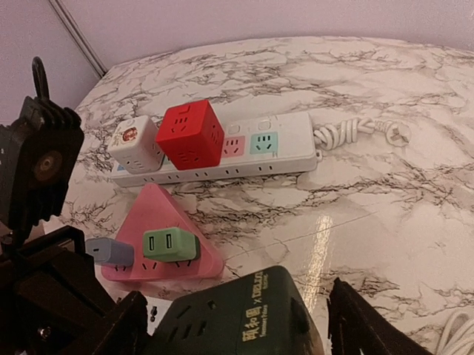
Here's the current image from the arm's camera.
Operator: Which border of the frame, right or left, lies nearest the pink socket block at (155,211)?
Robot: left
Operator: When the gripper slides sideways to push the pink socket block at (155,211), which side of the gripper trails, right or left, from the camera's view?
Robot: right
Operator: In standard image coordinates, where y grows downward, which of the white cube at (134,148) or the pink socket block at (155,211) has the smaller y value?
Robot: the white cube
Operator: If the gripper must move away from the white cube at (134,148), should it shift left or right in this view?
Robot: right
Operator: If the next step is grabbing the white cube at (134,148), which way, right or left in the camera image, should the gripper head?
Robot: left
